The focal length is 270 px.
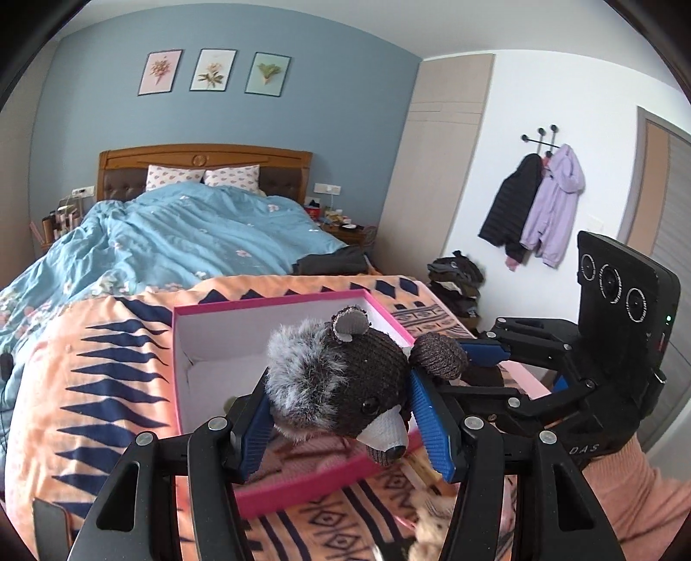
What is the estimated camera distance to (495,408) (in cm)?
11.5

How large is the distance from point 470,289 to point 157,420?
170.2 centimetres

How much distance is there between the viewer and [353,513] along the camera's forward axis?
0.729 feet

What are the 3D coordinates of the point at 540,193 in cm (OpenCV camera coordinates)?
(104.9, -60.8, 107.8)

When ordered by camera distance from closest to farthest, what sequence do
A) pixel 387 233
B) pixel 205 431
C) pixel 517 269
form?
pixel 205 431 < pixel 517 269 < pixel 387 233

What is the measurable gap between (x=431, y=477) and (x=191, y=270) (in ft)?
2.756

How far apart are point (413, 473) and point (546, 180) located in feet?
5.051

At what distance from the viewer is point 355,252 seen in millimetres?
951

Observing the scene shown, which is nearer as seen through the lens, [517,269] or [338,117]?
[517,269]

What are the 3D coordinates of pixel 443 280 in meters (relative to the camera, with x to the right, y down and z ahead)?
(0.611, -0.151, 1.622)

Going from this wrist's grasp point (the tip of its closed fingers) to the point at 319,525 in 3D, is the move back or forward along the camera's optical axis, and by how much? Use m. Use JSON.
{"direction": "forward", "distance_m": 0.072}

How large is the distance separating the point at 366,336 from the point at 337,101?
7.533 ft

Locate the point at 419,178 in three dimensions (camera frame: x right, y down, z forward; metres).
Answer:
(0.592, -1.036, 1.965)

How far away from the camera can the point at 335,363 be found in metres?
0.096

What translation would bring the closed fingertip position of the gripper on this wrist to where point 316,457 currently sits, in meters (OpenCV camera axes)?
(-0.030, 0.113, 0.094)

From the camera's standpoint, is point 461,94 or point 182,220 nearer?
point 182,220

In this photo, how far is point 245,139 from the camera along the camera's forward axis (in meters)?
1.610

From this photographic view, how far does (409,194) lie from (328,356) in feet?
7.460

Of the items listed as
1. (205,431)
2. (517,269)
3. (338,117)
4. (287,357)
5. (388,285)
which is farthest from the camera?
(338,117)

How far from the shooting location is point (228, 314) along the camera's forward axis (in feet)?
1.032

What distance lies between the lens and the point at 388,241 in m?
2.389

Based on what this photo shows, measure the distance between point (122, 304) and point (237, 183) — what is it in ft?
4.793

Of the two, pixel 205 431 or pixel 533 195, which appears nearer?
pixel 205 431

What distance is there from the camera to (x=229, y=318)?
0.318m

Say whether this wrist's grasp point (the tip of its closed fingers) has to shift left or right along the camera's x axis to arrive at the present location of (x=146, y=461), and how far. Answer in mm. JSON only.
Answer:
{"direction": "left", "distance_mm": 56}

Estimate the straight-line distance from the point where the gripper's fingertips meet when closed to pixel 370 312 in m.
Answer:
0.294

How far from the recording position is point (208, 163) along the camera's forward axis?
5.019 ft
